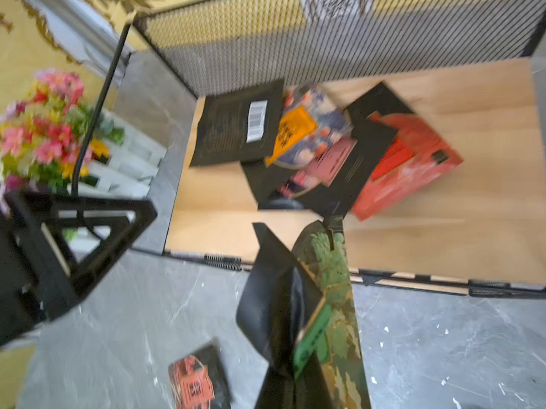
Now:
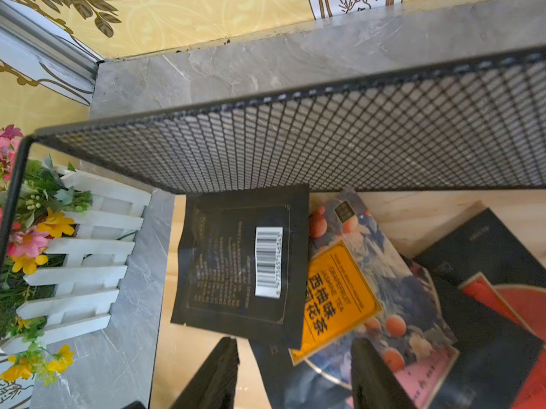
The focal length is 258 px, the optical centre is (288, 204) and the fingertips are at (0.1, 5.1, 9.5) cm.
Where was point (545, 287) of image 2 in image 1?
[407, 112]
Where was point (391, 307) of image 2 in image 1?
[323, 125]
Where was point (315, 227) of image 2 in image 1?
[286, 102]
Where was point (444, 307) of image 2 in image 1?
[352, 124]
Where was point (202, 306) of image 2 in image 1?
[211, 154]
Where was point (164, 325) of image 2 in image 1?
[183, 175]
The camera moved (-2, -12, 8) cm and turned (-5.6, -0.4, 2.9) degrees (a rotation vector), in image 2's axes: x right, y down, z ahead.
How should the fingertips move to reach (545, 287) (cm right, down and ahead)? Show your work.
Same point in image 1: (407, 112)
Lens distortion: small
With the camera's turn undone = (407, 112) rotated by (5.6, 0.4, -2.9) degrees = (409, 76)
Disparity in y = 76 - 287 = -211 px
Pixels from centre = 76 - 204 = -128 px
Depth = (focal length · move down - pixels from centre · move ahead) / disparity = (258 · (-12) - (-128) · 8) / (-211) = (-3096 - (-1024)) / (-211) = -2072 / (-211) = 9.8 cm
Right of the camera ≈ 9.7 cm
Down from the camera ≈ 3.0 cm
Offset = (right, down, depth) - fingertips = (9.7, 3.0, 9.8) - (0.1, 5.1, 9.5) = (9.6, -2.1, 0.3) cm
Between the fingers? no
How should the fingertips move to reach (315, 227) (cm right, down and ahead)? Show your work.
Same point in image 1: (286, 102)
Lens distortion: small
With the camera's turn undone = (286, 102) rotated by (5.6, 0.4, -2.9) degrees = (282, 72)
Disparity in y = 72 - 227 = -155 px
Pixels from centre = 72 - 204 = -132 px
Depth = (focal length · move down - pixels from centre · move ahead) / disparity = (258 · (-12) - (-132) · 8) / (-155) = (-3096 - (-1056)) / (-155) = -2040 / (-155) = 13.2 cm
Right of the camera = (x - centre x) · depth / focal length = (315 - 288) · 13.2 / 258 = 1.4 cm
Down from the camera = (y - centre y) · depth / focal length = (227 - 204) · 13.2 / 258 = 1.2 cm
Offset = (right, down, depth) - fingertips = (1.4, 1.2, 13.2) - (0.1, 5.1, 9.5) = (1.3, -3.9, 3.7) cm
Between the fingers? no
